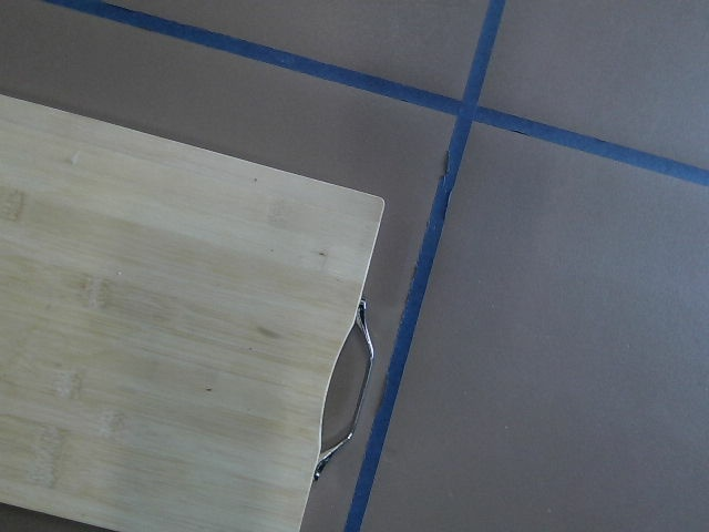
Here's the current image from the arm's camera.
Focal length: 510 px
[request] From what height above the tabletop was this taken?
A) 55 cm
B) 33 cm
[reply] B)
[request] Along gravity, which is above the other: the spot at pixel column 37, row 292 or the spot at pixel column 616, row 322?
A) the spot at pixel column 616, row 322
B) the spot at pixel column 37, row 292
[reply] B)
